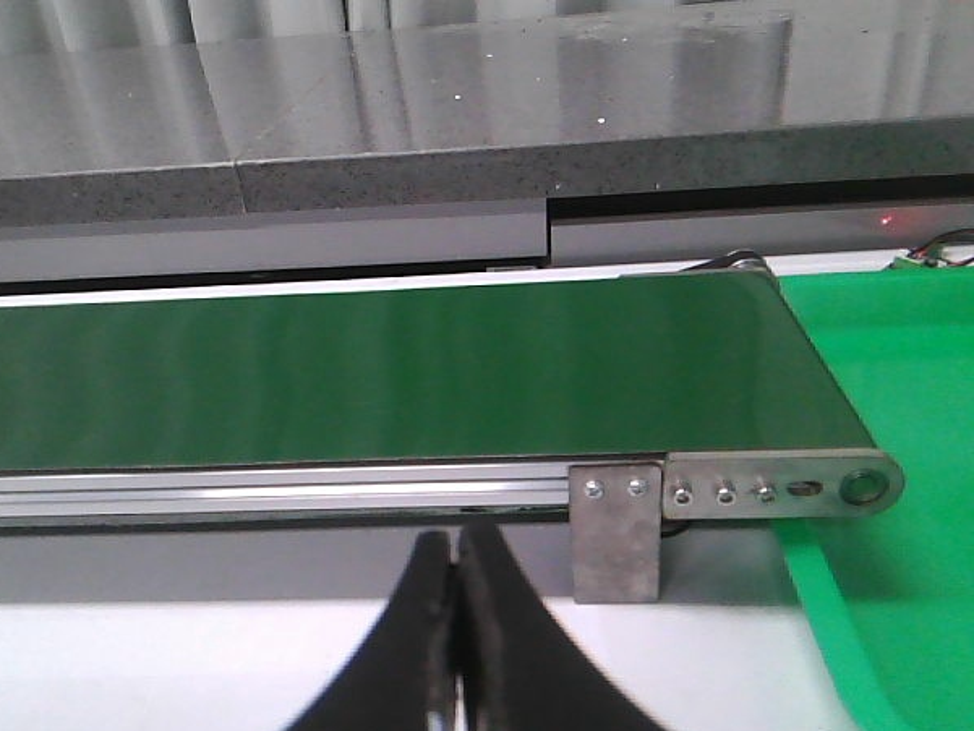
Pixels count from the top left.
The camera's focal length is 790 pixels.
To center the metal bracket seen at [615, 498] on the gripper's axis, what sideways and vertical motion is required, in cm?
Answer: The in-plane displacement from the gripper axis to the metal bracket seen at [615, 498] amounts to 5.8 cm right and 7.4 cm down.
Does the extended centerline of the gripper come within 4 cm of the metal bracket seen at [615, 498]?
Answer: no
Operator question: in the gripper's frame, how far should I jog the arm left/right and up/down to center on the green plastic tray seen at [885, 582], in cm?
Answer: It's 16.3 cm right and 11.1 cm down in the gripper's frame.
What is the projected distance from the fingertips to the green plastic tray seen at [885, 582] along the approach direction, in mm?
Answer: The green plastic tray seen at [885, 582]: 156 mm.
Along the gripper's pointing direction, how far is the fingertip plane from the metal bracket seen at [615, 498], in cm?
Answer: Estimated 15.6 cm.
